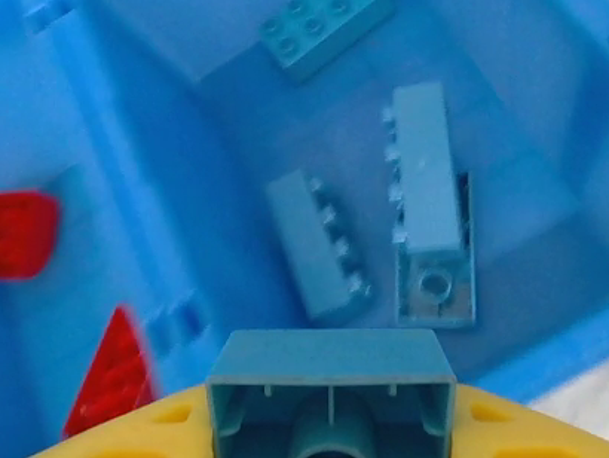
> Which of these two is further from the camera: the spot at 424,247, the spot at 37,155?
The spot at 37,155
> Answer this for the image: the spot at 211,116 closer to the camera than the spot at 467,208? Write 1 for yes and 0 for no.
0
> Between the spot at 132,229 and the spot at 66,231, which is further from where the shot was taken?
The spot at 66,231
